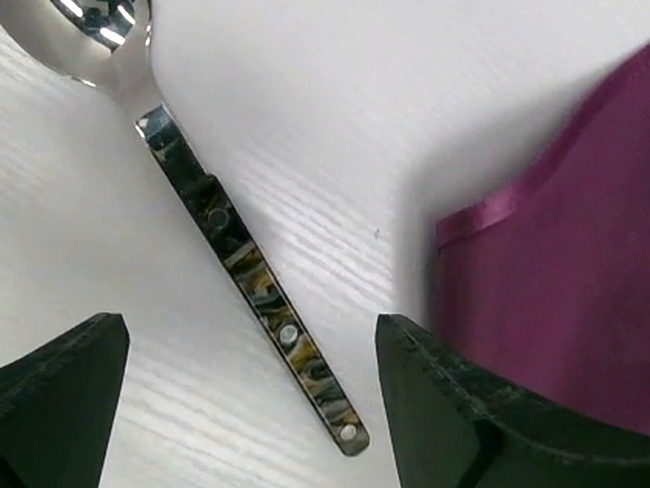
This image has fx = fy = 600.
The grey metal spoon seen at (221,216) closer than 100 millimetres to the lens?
nope

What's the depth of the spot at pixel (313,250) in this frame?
The depth is 202 millimetres.

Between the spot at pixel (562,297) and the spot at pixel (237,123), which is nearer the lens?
The spot at pixel (237,123), I think.

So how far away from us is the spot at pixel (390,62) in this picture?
Looks like 196 millimetres.

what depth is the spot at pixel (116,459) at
Depth: 196 millimetres.

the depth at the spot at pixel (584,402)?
Roughly 218 millimetres from the viewpoint.

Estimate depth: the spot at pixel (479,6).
Its depth is about 202 millimetres.

